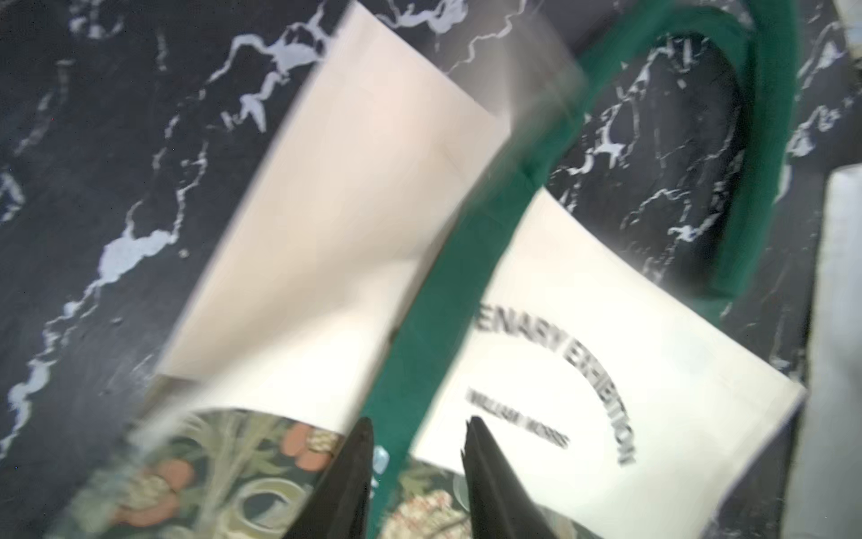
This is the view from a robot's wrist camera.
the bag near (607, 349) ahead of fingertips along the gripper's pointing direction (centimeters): 7.8
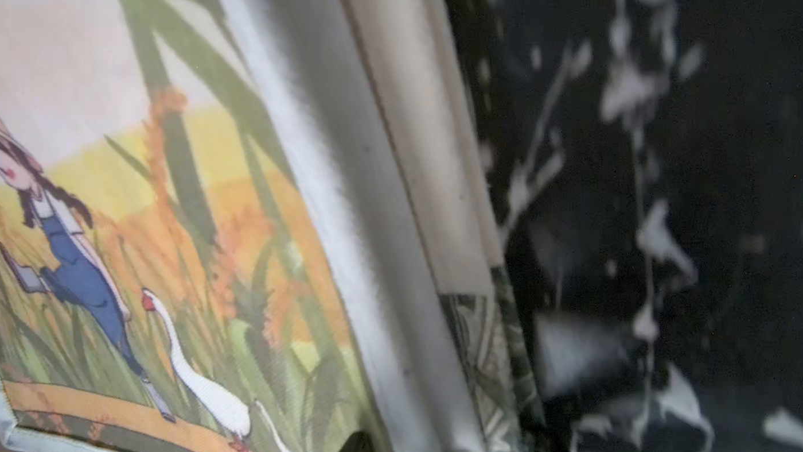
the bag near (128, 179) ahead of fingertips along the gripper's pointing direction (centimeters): 3.4
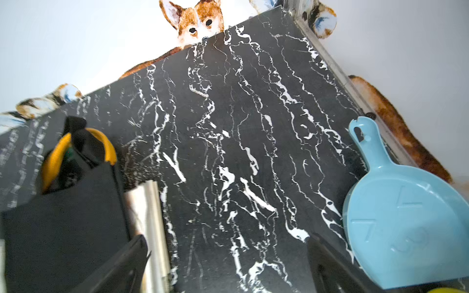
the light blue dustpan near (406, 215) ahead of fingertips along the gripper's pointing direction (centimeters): 9.8
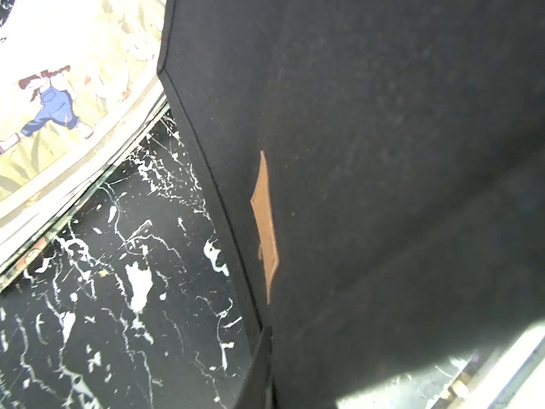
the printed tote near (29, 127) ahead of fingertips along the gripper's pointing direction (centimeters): 19.5
